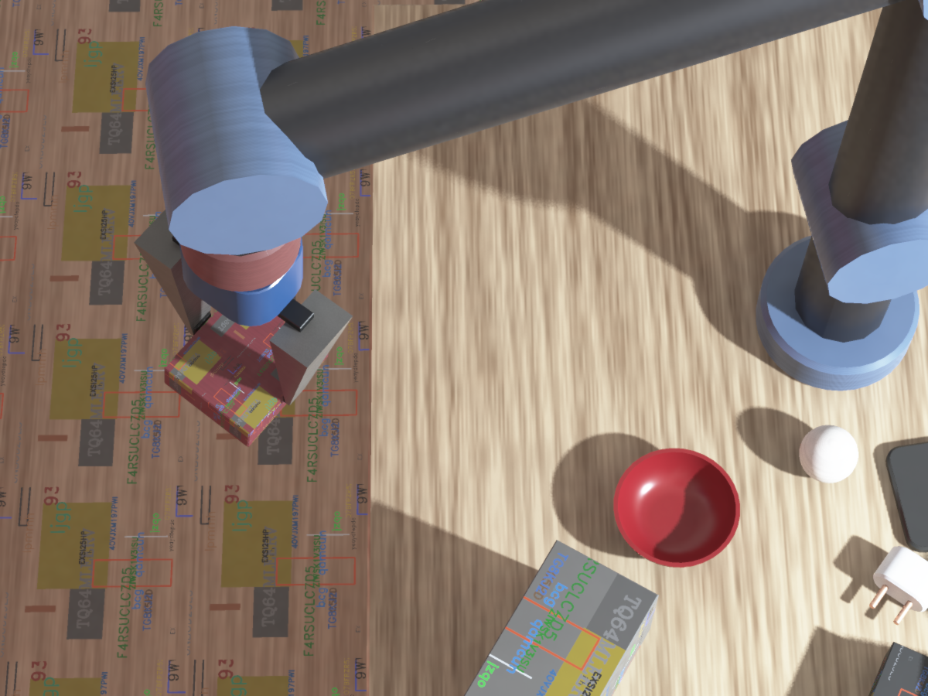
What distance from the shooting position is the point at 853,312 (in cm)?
148.5

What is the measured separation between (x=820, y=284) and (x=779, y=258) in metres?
0.086

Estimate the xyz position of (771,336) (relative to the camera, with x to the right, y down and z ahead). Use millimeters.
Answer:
(214, -8, 1535)

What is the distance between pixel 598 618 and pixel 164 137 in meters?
0.444

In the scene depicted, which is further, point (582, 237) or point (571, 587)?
point (582, 237)

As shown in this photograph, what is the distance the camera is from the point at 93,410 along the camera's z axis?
222.8 centimetres

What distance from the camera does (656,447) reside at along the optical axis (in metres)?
1.533

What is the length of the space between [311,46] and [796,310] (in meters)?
1.006

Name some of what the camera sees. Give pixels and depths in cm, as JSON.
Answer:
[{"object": "ball", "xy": [828, 454], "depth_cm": 149.0}, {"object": "bowl", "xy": [677, 507], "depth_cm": 151.0}]

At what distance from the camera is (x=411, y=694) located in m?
1.459

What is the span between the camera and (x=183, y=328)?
7.435 ft

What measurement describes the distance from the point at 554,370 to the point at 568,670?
0.252 metres

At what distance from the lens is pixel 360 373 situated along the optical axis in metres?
2.245

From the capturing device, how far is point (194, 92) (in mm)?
1157

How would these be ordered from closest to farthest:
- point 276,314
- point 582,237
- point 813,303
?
point 276,314 → point 813,303 → point 582,237

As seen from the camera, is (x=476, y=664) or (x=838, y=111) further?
(x=838, y=111)

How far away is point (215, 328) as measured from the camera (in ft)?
4.706

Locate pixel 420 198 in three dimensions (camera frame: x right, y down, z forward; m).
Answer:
(-0.032, -0.110, 1.615)
